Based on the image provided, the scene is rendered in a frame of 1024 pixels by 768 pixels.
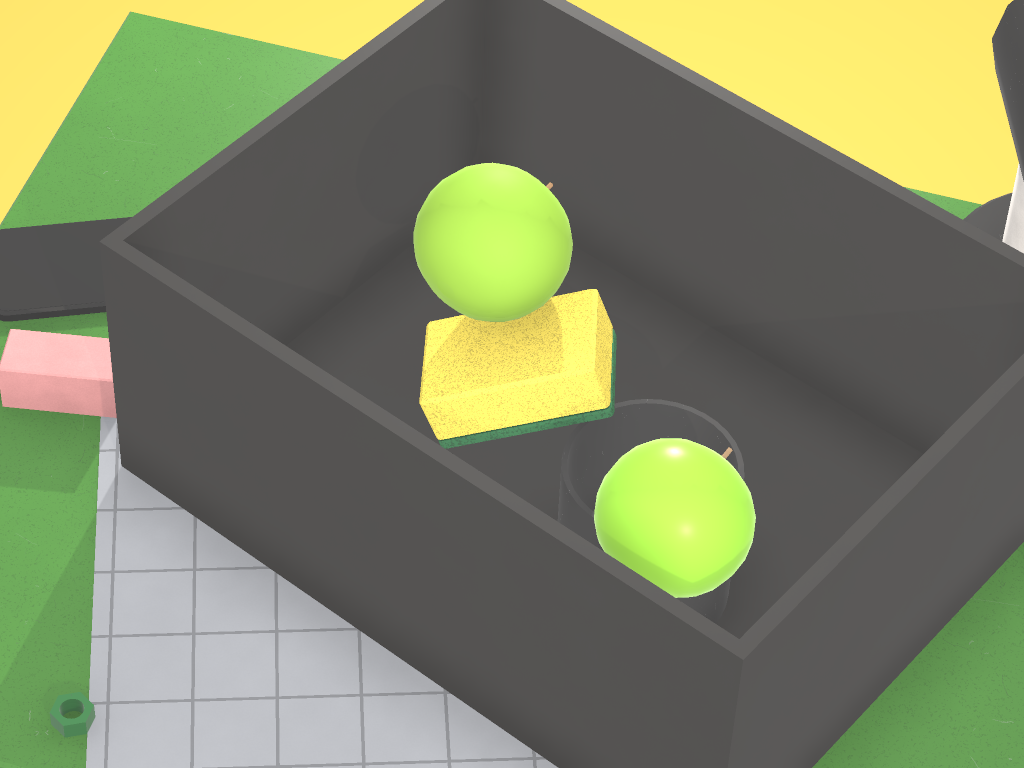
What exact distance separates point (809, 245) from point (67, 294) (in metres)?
0.422

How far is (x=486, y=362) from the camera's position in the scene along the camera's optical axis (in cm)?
151.9

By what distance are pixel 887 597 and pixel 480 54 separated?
0.423 meters

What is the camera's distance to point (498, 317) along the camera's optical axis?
4.944ft

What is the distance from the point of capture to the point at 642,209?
167.6 cm

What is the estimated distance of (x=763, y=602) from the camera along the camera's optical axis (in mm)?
1562

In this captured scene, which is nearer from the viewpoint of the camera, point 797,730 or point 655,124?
point 797,730

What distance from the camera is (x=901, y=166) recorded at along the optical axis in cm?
274.3

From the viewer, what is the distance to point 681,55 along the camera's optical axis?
283.8cm

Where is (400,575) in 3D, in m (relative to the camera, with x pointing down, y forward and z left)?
(0.095, 1.484, 0.055)

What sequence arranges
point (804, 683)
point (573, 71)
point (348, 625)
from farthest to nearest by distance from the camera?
point (573, 71), point (348, 625), point (804, 683)

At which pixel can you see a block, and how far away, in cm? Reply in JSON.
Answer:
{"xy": [57, 373], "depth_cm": 161.9}

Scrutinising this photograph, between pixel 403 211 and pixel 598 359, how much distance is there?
244 millimetres

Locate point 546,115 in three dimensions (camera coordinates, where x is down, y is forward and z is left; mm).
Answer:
(-151, 1685, -19)

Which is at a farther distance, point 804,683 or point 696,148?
point 696,148

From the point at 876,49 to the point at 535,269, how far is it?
4.693 ft

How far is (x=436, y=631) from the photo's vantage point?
4.897 ft

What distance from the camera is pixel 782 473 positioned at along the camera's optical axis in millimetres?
1623
